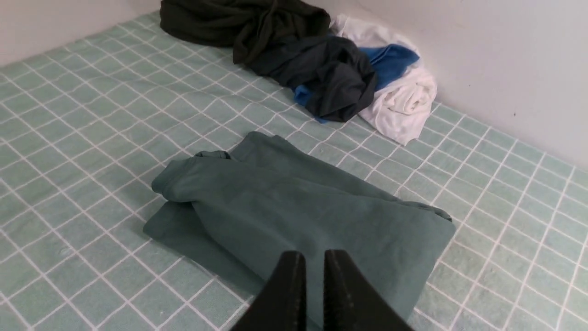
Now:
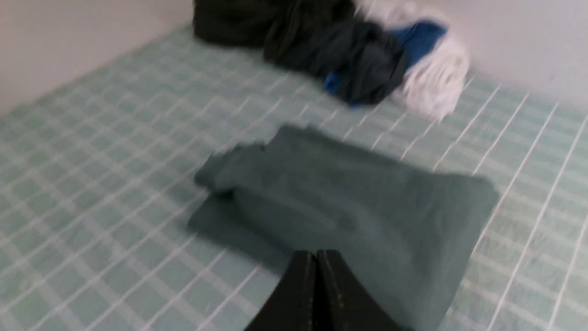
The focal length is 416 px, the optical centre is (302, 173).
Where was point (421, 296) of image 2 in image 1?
hidden
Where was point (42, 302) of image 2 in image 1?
out of view
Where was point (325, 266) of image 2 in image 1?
on the gripper
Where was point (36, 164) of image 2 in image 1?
out of view
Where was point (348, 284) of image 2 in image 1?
on the gripper
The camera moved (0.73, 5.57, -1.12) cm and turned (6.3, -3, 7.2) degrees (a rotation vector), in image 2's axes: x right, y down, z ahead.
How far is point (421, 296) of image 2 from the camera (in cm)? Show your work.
Match in image 1: hidden, so can't triangulate
Estimated depth ≈ 41.4 cm
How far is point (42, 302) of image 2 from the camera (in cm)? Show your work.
Match in image 1: out of view, so can't triangulate
Estimated depth ≈ 49.1 cm
